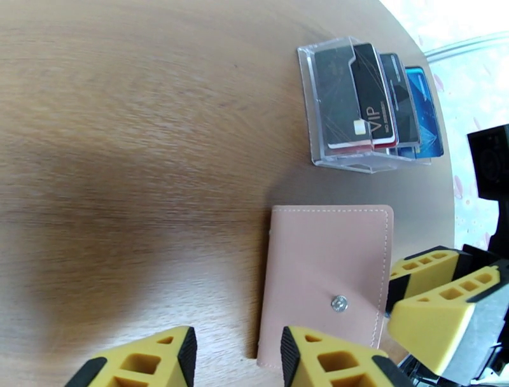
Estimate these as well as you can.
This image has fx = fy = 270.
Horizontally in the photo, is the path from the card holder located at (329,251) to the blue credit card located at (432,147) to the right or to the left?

right

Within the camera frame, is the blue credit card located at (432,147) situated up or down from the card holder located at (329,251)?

up

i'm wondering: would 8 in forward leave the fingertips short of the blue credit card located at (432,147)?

no

